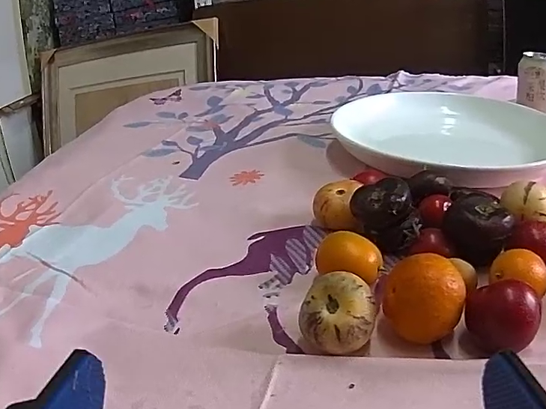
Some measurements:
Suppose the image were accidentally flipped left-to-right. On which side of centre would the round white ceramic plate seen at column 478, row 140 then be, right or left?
Left
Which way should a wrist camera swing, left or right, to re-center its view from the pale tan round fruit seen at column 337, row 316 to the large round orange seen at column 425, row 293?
Right
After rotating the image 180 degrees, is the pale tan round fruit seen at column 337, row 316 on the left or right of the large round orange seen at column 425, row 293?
Right
